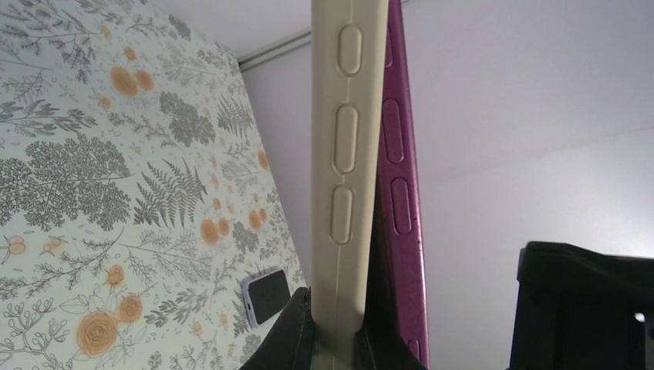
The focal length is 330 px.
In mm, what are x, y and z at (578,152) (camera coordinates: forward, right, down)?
(690, 521, -66)

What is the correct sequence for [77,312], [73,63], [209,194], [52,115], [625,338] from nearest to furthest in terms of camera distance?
[625,338]
[77,312]
[52,115]
[73,63]
[209,194]

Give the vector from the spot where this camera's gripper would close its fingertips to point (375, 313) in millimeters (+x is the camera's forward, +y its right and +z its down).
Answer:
(-21, 9, -6)

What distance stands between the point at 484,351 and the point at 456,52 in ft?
2.27

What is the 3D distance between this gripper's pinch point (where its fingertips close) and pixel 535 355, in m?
0.14

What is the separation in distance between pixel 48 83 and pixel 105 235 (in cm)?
16.6

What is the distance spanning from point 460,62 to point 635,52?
1.054 ft

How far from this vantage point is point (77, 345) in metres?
0.29

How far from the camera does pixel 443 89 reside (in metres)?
0.75

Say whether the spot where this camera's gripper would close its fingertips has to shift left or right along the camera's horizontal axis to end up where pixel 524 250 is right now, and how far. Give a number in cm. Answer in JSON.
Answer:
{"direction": "right", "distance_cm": 8.0}

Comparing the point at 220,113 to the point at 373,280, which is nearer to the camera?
the point at 373,280

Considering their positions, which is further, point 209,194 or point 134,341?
point 209,194

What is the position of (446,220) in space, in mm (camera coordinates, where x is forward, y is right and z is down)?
(771, 272, 85)

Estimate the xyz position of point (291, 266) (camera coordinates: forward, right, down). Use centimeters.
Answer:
(75.6, -8.3, 18.6)

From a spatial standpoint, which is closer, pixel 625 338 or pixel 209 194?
pixel 625 338

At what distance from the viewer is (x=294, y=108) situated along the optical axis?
831mm

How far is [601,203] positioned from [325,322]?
0.84 metres

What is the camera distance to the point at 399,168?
0.237 ft

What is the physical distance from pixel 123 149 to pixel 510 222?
2.446 feet

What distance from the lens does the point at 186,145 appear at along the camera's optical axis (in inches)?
20.56

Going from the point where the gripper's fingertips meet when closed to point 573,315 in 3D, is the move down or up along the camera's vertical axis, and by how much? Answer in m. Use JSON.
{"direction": "down", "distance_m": 0.032}

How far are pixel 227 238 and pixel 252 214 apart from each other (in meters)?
0.11

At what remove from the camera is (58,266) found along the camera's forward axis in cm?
29.9

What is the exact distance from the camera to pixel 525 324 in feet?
0.59

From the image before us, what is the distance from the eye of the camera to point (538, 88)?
69.9 centimetres

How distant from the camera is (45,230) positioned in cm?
29.6

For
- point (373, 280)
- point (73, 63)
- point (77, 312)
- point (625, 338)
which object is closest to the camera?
point (373, 280)
